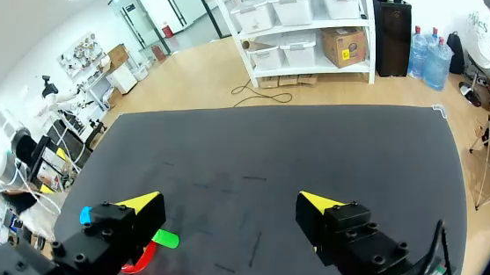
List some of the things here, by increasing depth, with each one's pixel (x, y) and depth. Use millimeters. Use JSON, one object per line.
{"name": "green plastic cup", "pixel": [163, 237], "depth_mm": 248}
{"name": "red plastic ring", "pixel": [149, 253], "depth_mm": 261}
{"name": "white metal shelf", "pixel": [321, 20], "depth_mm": 1022}
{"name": "cardboard box", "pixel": [346, 47], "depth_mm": 1078}
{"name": "white storage bin", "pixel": [298, 48], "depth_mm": 1259}
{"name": "white metal shelf", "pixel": [323, 65], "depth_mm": 1298}
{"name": "cardboard box", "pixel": [311, 79], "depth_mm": 1403}
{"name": "white storage bin", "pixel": [271, 57], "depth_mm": 1412}
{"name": "cardboard box", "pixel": [291, 79], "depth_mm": 1507}
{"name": "cardboard box", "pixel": [270, 82], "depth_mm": 1617}
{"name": "cardboard box", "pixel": [118, 55], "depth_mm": 3234}

